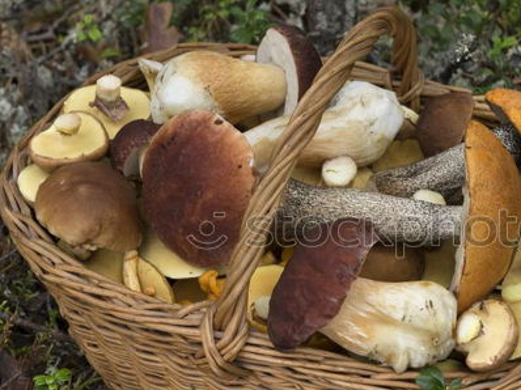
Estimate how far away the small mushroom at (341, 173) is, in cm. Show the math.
Endpoints: (320, 171), (358, 171)
Actual size ≈ 10.7 cm
Apparent size = 358 − 320 = 38 px
Focal length ≈ 960 px
Distance = focal length × actual size / apparent size = 960 × 10.7 / 38 = 270.3 cm
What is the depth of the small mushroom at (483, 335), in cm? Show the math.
Endpoints: (487, 299), (487, 370)
Actual size ≈ 18.2 cm
Apparent size = 370 − 299 = 71 px
Distance = focal length × actual size / apparent size = 960 × 18.2 / 71 = 246.1 cm
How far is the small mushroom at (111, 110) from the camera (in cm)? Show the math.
Endpoints: (62, 111), (150, 105)
Actual size ≈ 28.2 cm
Apparent size = √((150 − 62)² + (111 − 105)²) = 88 px
Distance = focal length × actual size / apparent size = 960 × 28.2 / 88 = 307.6 cm
